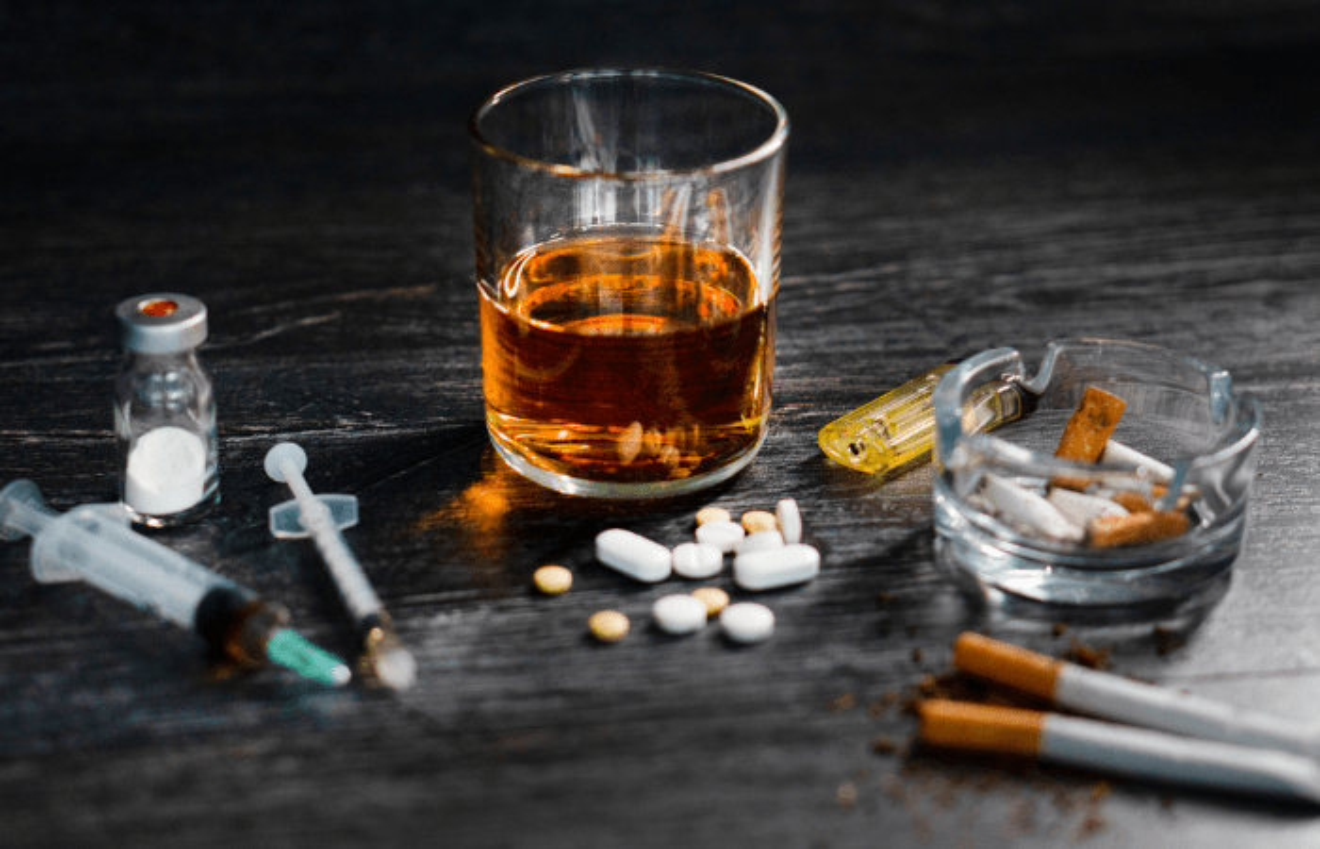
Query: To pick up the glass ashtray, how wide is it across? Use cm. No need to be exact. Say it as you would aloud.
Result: Seven centimetres
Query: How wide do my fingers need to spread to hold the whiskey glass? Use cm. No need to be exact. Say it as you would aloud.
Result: Seven centimetres
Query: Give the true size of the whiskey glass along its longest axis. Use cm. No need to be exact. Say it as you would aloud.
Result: Ten centimetres
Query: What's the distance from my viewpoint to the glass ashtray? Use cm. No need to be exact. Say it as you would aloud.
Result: Forty-seven centimetres
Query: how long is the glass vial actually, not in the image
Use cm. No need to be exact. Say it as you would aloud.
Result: Six centimetres
